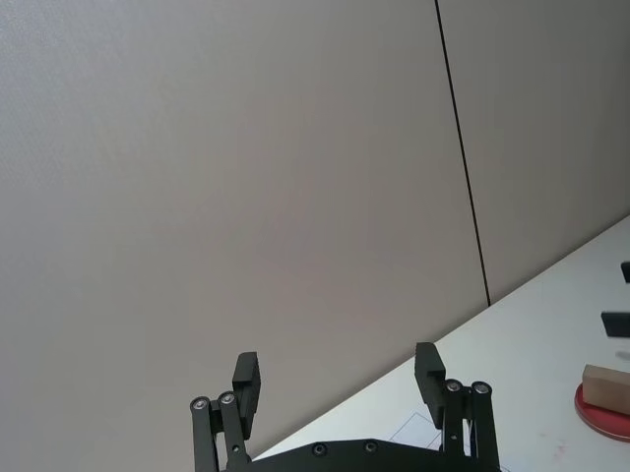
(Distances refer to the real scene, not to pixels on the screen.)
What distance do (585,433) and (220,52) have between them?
43.1 centimetres

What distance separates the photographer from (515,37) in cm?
50.3

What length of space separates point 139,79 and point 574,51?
0.61 meters

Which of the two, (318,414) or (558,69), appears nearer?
(318,414)

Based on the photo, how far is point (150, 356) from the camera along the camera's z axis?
329 millimetres

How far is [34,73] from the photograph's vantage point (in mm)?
268

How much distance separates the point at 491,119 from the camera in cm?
50.2

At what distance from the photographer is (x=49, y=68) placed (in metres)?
0.27

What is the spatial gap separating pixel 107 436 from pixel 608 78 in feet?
2.75

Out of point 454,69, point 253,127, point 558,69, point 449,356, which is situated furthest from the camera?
point 558,69

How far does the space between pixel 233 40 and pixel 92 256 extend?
0.702ft

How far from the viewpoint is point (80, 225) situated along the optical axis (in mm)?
294

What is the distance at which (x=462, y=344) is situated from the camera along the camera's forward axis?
41.4cm

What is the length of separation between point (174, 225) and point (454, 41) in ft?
1.25

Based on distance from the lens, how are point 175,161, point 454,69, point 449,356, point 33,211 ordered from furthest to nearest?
point 454,69 > point 449,356 > point 175,161 > point 33,211

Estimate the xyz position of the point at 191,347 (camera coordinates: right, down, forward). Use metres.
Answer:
(-0.110, 0.098, 0.346)

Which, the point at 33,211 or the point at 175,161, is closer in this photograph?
the point at 33,211

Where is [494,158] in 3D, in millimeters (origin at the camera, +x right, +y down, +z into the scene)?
(241, -106, 515)

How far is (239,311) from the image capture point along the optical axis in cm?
36.3

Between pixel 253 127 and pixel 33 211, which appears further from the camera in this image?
pixel 253 127

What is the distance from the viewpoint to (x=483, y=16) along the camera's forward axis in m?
0.47

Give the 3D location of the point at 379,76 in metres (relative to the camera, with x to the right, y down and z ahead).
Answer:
(0.069, -0.171, 0.409)

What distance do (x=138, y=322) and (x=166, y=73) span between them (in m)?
0.20
